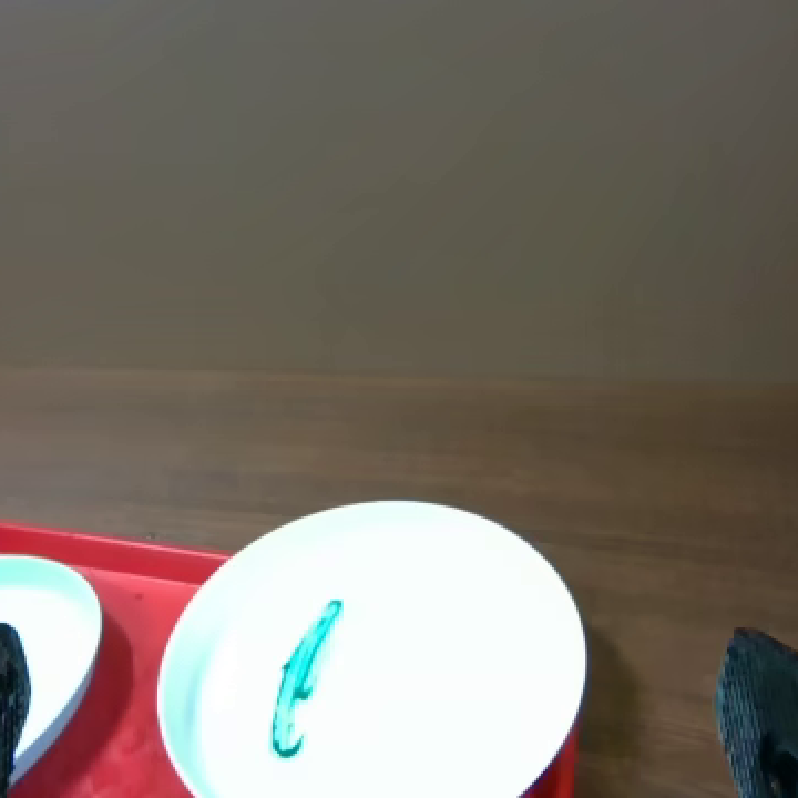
Looking at the gripper, is the red tray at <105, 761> off to its left or its right?
1. right
2. left

2

gap between jaw tips and the plate at <371, 674>?
1. 5.7 inches
2. 9.7 inches

2

What is the vertical displacement of the red tray from the gripper axis in the gripper's own frame?
1. up by 7.8 inches
2. down by 7.8 inches

2

